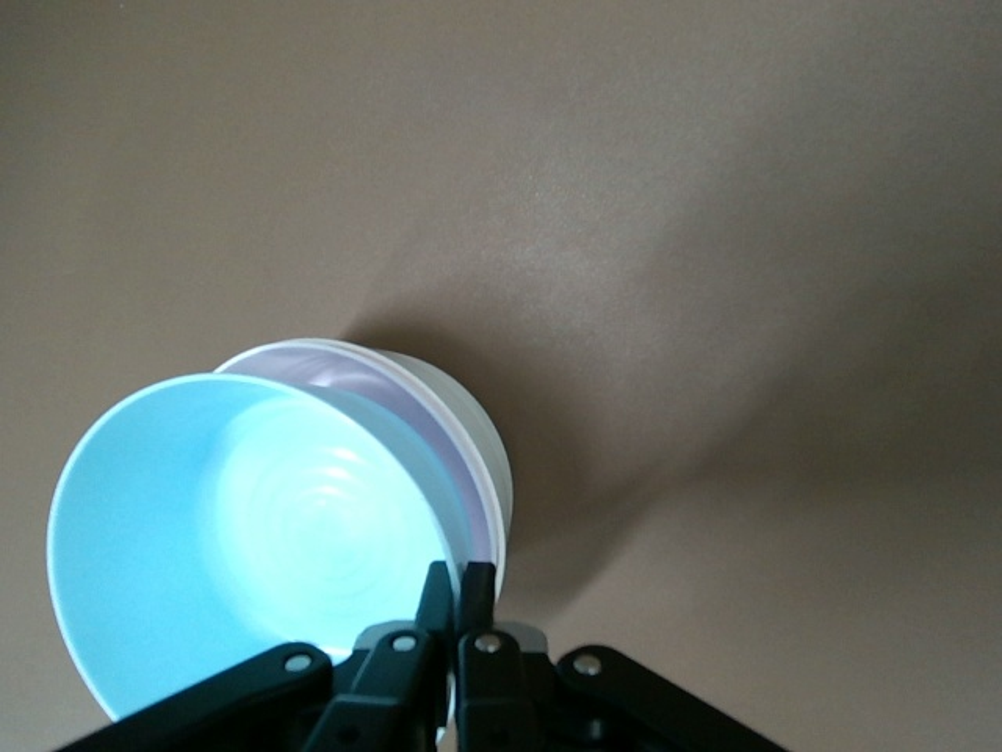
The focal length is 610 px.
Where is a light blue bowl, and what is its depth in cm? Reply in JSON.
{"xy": [238, 516], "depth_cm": 19.2}
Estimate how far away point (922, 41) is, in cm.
16.2
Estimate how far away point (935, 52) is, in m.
0.161
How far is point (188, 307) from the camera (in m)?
0.255
